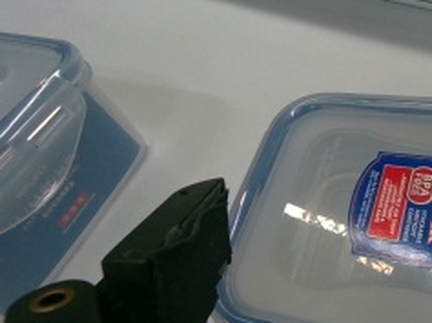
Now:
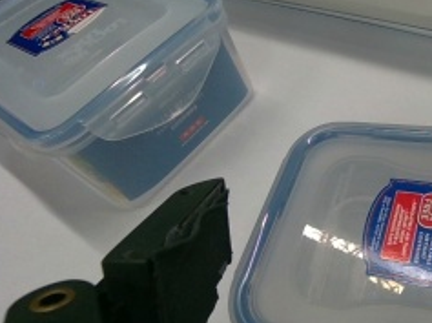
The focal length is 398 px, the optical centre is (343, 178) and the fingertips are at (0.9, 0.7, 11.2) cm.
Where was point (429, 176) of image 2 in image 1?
[419, 148]
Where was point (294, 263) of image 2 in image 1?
[275, 243]
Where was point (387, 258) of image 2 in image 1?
[374, 236]
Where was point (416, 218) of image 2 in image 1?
[406, 193]
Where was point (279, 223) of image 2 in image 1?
[259, 201]
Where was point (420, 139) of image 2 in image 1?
[410, 110]
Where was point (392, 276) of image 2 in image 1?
[381, 256]
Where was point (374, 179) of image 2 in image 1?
[361, 154]
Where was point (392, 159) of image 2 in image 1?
[381, 132]
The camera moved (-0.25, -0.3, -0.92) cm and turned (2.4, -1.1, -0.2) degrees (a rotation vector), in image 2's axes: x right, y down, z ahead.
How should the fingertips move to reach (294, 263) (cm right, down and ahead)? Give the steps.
Match in image 1: (275, 243)
Lens distortion: small
With the camera's turn undone = (275, 243) rotated by (-2.4, 1.1, 0.2) degrees = (282, 260)
Parallax in x = 282 - 294 = -12 px
Pixels from centre = 282 - 343 = -61 px
Depth = (focal length * move right - pixels from centre * move ahead) / parallax = (398 * (-0.25) - (-61) * (-0.92)) / (-12) = (-99.5 - 56.12) / (-12) = -155.62 / (-12) = 13.0 cm
Right of the camera = (x - centre x) * depth / focal length = (294 - 343) * 13.0 / 398 = -1.6 cm
Down from the camera = (y - centre y) * depth / focal length = (263 - 178) * 13.0 / 398 = 2.8 cm
Offset = (right, down, depth) - fingertips = (-1.6, 2.8, 13.0) - (0.9, 0.7, 11.2) = (-2.5, 2.1, 1.8) cm
Would closing now pinch that exact spot? no
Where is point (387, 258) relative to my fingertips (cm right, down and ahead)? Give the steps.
Match in image 1: (374, 236)
Lens distortion: small
With the camera's turn undone = (374, 236) rotated by (-2.4, 1.1, 0.2) degrees = (382, 253)
Parallax in x = 382 - 387 = -5 px, too small to triangulate
Depth by eye ≈ 12.4 cm
Right of the camera = (x - centre x) * depth / focal length = (387 - 343) * 12.4 / 398 = 1.4 cm
Down from the camera = (y - centre y) * depth / focal length = (258 - 178) * 12.4 / 398 = 2.5 cm
Offset = (right, down, depth) - fingertips = (1.4, 2.5, 12.4) - (0.9, 0.7, 11.2) = (0.5, 1.8, 1.2) cm
Would closing now pinch that exact spot? no
